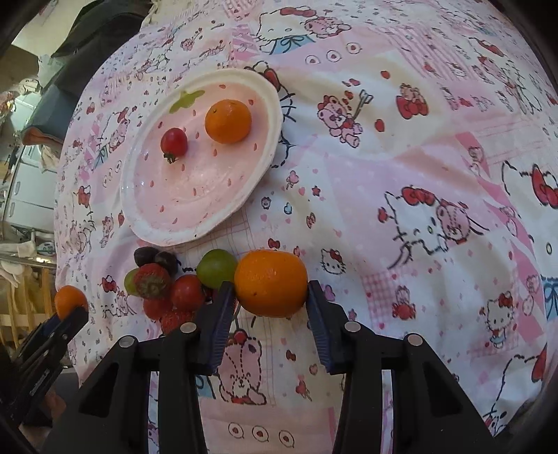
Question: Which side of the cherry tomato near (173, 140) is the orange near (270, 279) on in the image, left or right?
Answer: right

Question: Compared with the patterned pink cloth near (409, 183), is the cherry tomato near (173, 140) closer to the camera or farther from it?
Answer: farther

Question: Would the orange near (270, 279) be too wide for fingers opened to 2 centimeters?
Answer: yes

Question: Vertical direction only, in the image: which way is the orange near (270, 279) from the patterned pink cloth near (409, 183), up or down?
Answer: down

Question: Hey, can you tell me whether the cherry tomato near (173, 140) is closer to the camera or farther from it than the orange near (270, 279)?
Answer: farther

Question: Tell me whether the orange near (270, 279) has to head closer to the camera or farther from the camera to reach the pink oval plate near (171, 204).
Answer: farther

